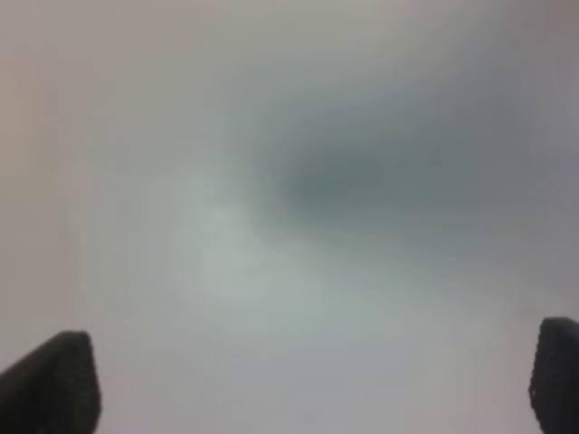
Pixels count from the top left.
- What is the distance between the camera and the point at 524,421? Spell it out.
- twenty-five centimetres
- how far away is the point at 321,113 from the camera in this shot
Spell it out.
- twenty-four centimetres
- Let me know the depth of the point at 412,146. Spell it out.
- twenty-four centimetres
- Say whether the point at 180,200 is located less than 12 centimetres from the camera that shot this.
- nope
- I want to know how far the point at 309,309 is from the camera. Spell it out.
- twenty-five centimetres
